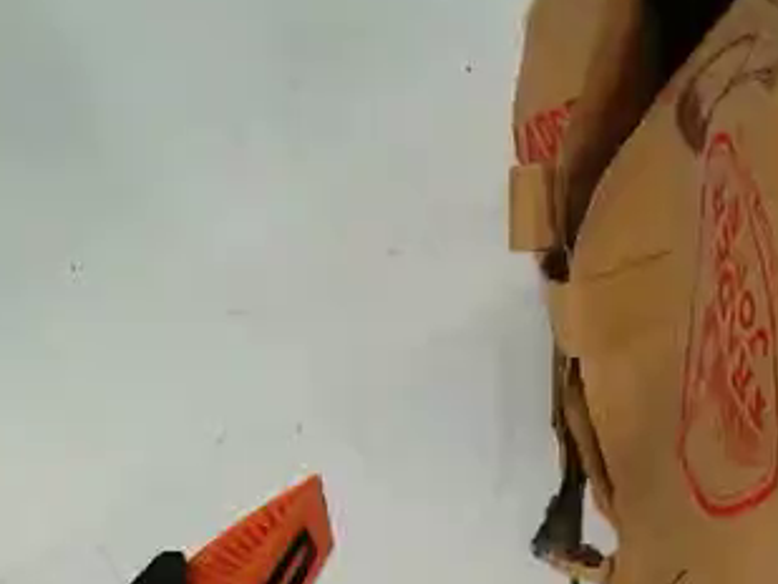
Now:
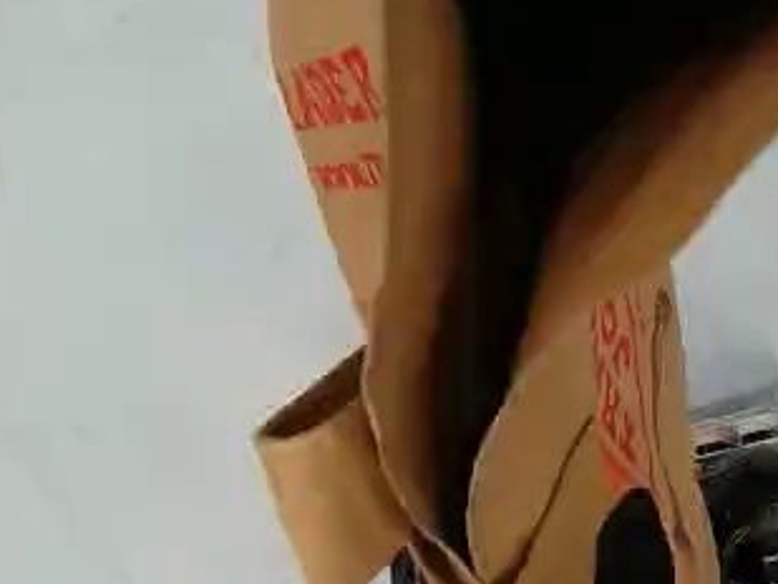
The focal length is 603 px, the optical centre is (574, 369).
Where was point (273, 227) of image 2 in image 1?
out of view
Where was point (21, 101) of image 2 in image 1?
[136, 532]
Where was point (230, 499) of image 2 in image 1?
out of view
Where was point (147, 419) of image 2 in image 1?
out of view
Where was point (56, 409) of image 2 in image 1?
out of view
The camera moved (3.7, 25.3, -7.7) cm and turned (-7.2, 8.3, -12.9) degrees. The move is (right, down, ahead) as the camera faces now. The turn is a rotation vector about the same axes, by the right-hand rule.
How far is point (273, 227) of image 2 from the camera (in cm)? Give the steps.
In image 1: out of view, so can't triangulate
Depth ≈ 64.8 cm
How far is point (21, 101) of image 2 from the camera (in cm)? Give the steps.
In image 1: (136, 532)
Lens distortion: too large to triangulate
Depth ≈ 59.8 cm
